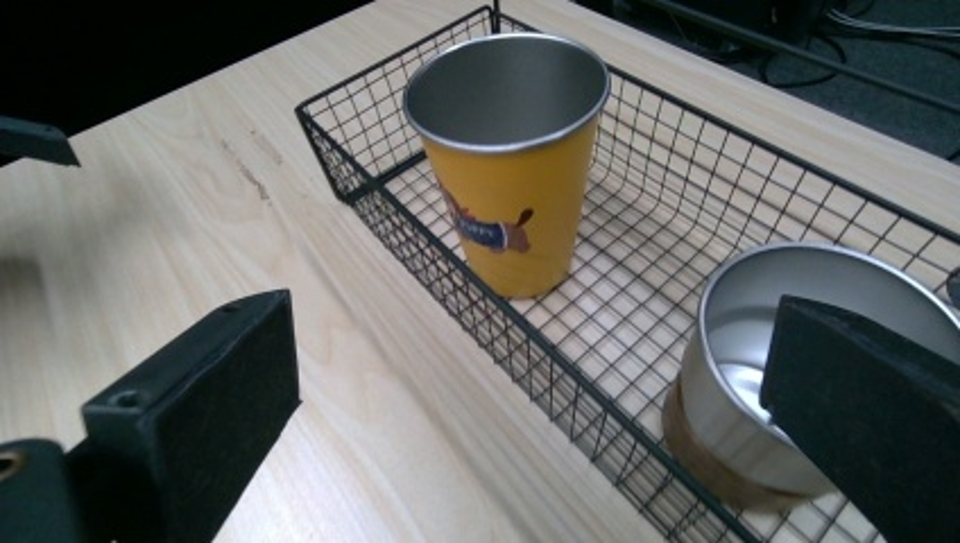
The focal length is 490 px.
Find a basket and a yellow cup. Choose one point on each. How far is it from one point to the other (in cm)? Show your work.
Basket: at (678, 216), depth ≈ 30.0 cm
Yellow cup: at (506, 98), depth ≈ 24.7 cm
Gap across the image ≈ 12.0 cm
Depth gap = 30.0 − 24.7 = 5.3 cm
Distance = √(gap across the image² + depth gap²) = √(12.0² + 5.3²) = 13.1 cm
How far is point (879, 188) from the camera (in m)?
0.296
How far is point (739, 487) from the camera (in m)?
0.182
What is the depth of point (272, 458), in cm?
23.6
